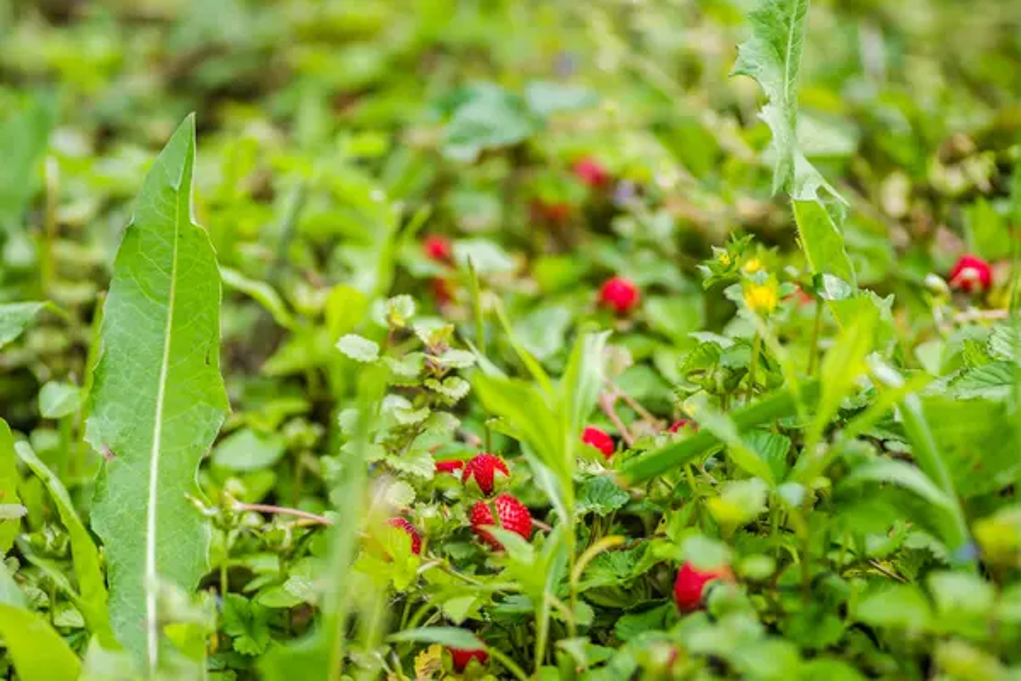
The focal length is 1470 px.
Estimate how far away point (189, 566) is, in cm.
29.9
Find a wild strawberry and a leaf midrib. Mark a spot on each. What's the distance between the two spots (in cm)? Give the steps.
Wild strawberry: pixel (506, 515), depth: about 29.7 cm
Leaf midrib: pixel (155, 445), depth: about 30.9 cm
Gap across the image: about 7.5 cm
Depth gap = 30.9 - 29.7 = 1.2 cm
Distance = sqrt(gap across the image^2 + depth gap^2) = sqrt(7.5^2 + 1.2^2) = 7.6 cm
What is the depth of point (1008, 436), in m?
0.268
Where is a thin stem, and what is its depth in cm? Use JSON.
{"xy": [283, 511], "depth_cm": 30.4}
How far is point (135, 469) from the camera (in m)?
0.306
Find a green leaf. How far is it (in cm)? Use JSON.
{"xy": [159, 397], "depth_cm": 31.2}
